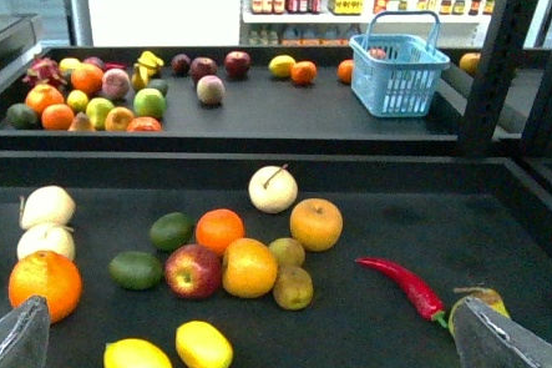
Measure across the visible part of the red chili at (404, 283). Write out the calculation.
Real span ~ 13.2 cm
Edges: (374, 258), (443, 316)
Span in the image = sqrt((443 - 374)**2 + (316 - 258)**2) = 90 px
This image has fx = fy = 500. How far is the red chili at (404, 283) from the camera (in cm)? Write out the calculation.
Depth = focal length * real span / span in the image = 500 * 13.2 / 90 = 73.3 cm
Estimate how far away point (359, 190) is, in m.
0.97
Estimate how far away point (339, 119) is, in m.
1.29
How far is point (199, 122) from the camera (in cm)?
124.6
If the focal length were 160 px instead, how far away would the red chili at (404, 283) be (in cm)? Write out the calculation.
Depth = focal length * real span / span in the image = 160 * 13.2 / 90 = 23.5 cm
